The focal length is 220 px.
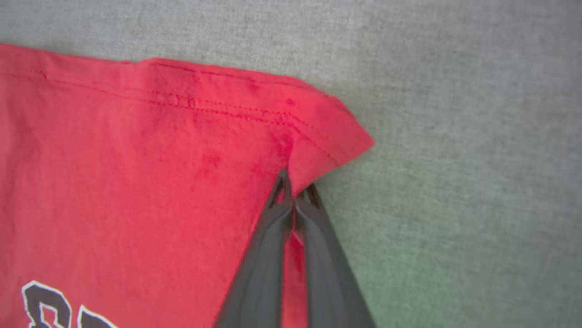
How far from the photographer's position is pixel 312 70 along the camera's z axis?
113mm

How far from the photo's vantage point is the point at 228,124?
11.9 cm

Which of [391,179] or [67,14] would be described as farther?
[67,14]

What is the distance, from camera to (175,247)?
0.123 metres

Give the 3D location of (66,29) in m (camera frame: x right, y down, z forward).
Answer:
(-0.151, -0.089, 0.142)

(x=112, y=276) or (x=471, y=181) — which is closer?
(x=471, y=181)

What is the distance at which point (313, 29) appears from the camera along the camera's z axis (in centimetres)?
11.4

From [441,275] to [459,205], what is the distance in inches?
1.34

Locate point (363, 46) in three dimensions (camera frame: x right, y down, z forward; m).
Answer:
(0.036, -0.056, 0.109)

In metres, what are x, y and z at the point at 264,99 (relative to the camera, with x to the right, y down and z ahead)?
(-0.013, -0.031, 0.115)

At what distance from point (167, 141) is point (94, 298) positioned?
110mm

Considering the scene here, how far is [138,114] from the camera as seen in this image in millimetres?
127

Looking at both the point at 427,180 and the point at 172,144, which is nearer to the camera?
the point at 427,180

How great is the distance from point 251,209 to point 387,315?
84 millimetres

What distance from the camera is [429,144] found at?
102 mm

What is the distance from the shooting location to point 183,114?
0.124 metres

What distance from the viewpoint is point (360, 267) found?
0.351ft

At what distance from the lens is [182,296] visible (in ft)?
0.401

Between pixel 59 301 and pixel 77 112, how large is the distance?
0.412 feet

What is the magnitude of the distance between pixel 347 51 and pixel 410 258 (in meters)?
0.104

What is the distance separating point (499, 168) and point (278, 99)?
10.8 cm
